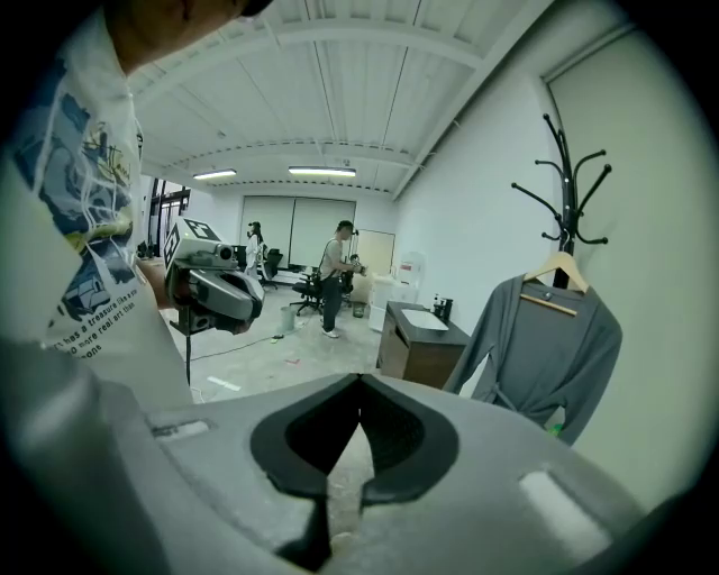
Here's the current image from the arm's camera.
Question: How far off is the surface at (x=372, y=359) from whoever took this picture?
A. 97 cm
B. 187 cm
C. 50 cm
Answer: B

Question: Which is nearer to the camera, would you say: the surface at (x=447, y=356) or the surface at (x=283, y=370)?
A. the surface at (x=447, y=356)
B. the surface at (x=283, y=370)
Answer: A

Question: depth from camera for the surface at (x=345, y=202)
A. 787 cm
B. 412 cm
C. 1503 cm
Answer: B

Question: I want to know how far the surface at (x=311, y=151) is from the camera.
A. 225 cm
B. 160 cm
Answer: A

